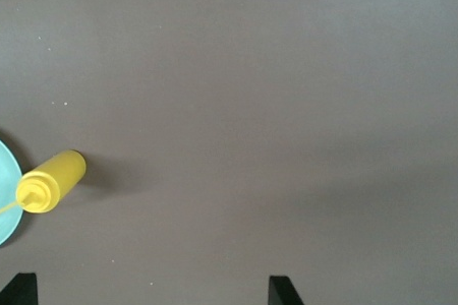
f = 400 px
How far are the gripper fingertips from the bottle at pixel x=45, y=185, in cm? Approx. 28.8 centimeters
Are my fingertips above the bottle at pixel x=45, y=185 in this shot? No
